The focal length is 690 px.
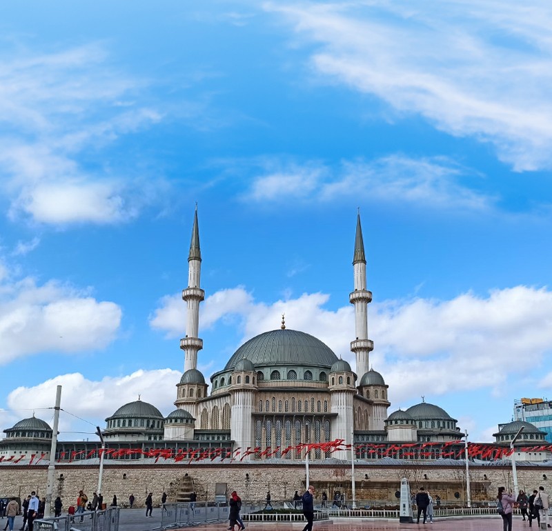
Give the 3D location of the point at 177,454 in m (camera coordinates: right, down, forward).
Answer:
(-9.87, 18.94, 69.50)

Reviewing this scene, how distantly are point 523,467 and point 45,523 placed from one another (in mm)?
57754

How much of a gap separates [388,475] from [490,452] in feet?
58.7

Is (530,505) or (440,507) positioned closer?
(530,505)

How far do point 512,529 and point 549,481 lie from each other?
43438mm

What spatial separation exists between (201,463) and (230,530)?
128 ft

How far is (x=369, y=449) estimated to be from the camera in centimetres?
7725

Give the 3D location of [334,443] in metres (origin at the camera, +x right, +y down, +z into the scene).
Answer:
(5.76, 17.56, 68.44)

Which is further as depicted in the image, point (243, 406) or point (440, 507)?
point (243, 406)

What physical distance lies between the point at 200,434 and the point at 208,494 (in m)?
18.6

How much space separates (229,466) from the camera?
62500 mm

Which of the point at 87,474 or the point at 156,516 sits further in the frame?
the point at 87,474

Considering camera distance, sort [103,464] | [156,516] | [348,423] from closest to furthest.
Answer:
[156,516], [103,464], [348,423]

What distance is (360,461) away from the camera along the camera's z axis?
2645 inches

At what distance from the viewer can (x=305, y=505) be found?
2183 cm

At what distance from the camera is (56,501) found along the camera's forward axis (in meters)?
40.8

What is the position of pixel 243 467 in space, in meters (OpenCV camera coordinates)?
(-2.90, 18.26, 62.66)

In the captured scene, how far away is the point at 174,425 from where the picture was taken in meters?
79.5

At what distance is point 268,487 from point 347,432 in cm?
1862

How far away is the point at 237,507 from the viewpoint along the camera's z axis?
2527 centimetres

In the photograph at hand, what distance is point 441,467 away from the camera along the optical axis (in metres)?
65.9

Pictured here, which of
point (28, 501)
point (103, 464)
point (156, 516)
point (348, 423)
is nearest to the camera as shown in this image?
point (28, 501)

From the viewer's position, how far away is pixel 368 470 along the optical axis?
211 ft
